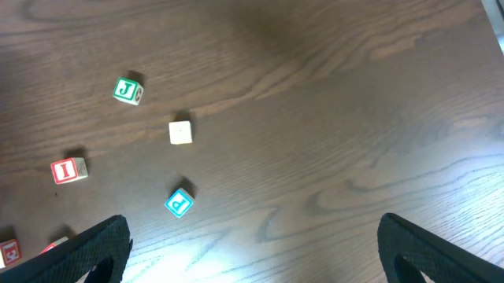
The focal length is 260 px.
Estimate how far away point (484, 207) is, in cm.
47.0
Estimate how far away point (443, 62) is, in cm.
48.4
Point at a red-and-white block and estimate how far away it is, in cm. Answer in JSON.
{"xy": [12, 259], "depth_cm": 35.0}
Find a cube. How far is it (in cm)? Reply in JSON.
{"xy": [179, 203], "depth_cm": 37.0}
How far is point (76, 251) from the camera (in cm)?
6.9
